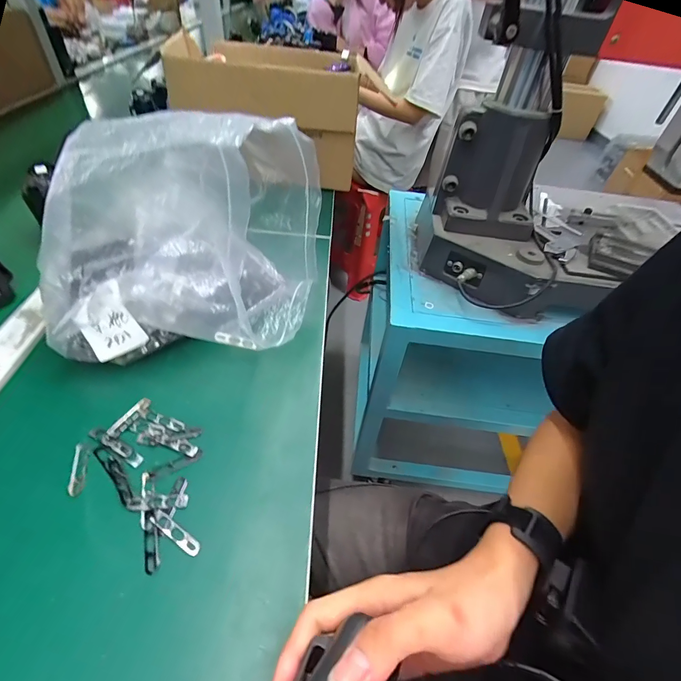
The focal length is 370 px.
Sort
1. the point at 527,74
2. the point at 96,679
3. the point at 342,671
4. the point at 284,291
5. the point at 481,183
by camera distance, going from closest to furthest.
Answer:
the point at 342,671 < the point at 96,679 < the point at 284,291 < the point at 527,74 < the point at 481,183

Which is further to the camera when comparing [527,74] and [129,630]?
[527,74]

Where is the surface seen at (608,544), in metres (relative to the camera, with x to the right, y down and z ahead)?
(0.189, 0.144, 0.259)

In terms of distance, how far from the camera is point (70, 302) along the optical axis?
331 mm

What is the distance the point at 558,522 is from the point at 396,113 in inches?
46.42

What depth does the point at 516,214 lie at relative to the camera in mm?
672

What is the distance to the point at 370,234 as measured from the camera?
1423mm

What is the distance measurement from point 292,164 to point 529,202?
1.760ft

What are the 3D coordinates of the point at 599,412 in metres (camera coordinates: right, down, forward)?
(0.193, 0.053, 0.273)

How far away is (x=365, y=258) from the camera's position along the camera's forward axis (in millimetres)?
1499

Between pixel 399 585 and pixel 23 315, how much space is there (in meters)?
0.46

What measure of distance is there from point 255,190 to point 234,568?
1.197ft

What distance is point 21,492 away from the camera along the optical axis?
0.931 feet

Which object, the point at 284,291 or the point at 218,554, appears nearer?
the point at 218,554

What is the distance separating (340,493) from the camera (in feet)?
1.61

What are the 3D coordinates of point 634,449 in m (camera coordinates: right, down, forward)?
(0.213, 0.079, 0.264)

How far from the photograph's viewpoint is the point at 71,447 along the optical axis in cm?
31.1

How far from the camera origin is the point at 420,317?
617 millimetres

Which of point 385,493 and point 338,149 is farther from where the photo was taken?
point 338,149

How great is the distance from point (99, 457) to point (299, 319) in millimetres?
219

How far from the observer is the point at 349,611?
0.21 m

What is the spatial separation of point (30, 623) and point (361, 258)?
54.73 inches

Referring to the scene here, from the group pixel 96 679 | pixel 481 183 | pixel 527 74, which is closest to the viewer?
pixel 96 679
